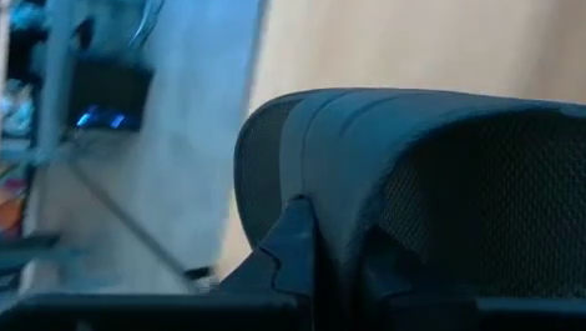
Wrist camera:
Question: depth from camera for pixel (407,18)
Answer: approximately 39.0 cm

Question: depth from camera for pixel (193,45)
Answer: approximately 229.4 cm

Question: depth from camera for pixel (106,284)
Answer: approximately 296.4 cm

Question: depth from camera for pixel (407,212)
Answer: approximately 14.2 cm

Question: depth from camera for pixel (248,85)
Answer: approximately 194.8 cm

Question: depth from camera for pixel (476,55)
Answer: approximately 34.3 cm

